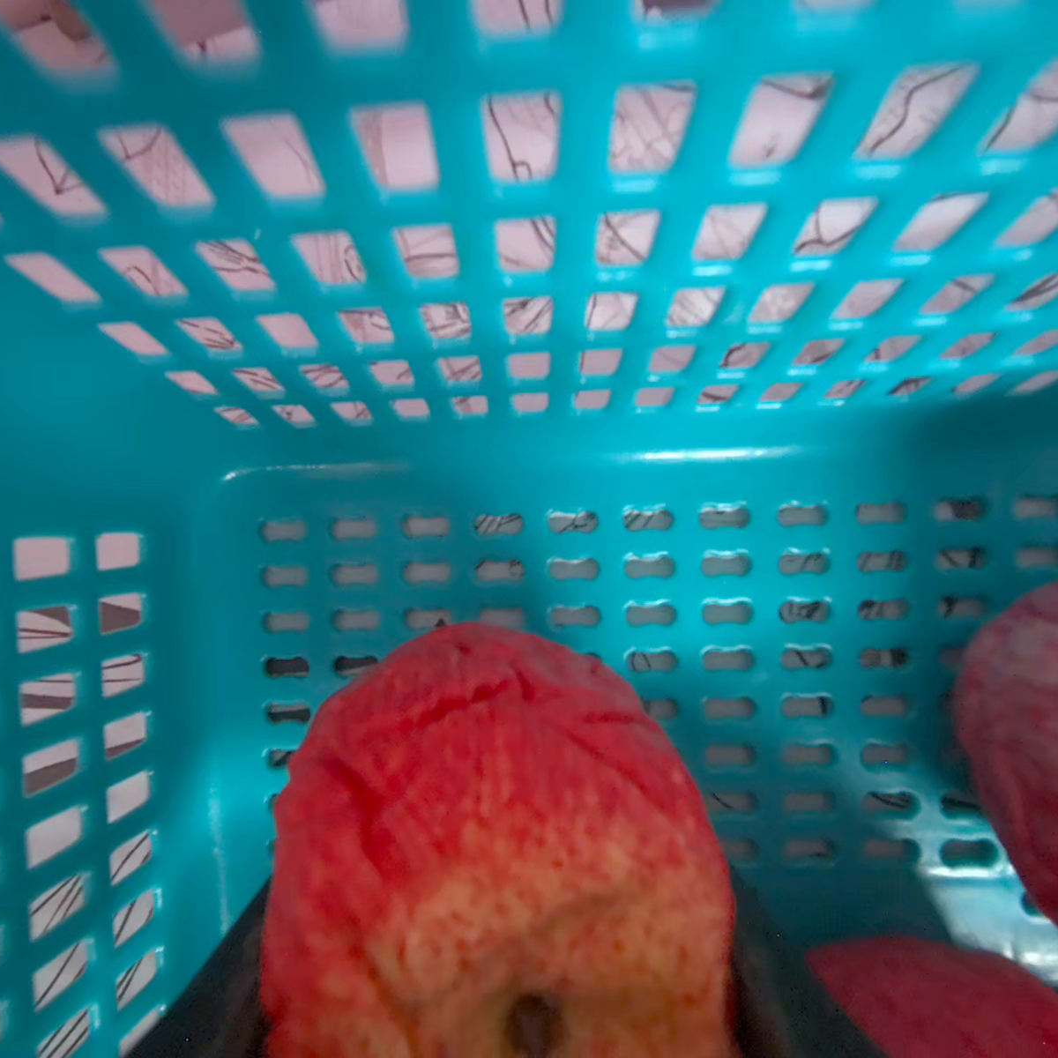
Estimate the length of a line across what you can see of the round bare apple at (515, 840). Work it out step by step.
True size ~ 4.6 cm
Edges: (276, 840), (717, 840)
Size in the image = 717 - 276 = 441 px
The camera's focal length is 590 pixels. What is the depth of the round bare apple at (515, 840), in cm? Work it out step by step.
Depth = focal length * true size / size in the image = 590 * 4.6 / 441 = 6.2 cm
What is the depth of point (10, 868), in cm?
8.9
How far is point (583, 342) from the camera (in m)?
0.083
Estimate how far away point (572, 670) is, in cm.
7.7
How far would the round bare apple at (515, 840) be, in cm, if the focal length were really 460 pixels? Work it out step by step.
Depth = focal length * true size / size in the image = 460 * 4.6 / 441 = 4.8 cm
